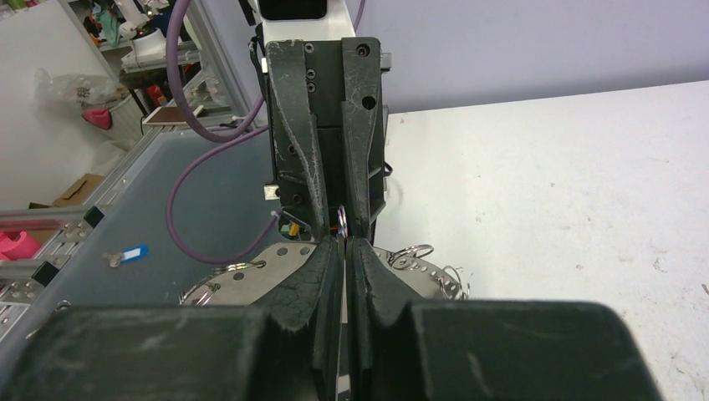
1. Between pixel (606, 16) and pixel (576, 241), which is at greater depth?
Pixel (606, 16).
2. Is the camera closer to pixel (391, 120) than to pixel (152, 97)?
Yes.
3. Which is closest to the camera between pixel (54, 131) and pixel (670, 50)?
Pixel (670, 50).
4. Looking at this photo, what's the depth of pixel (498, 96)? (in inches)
Approx. 27.1in.
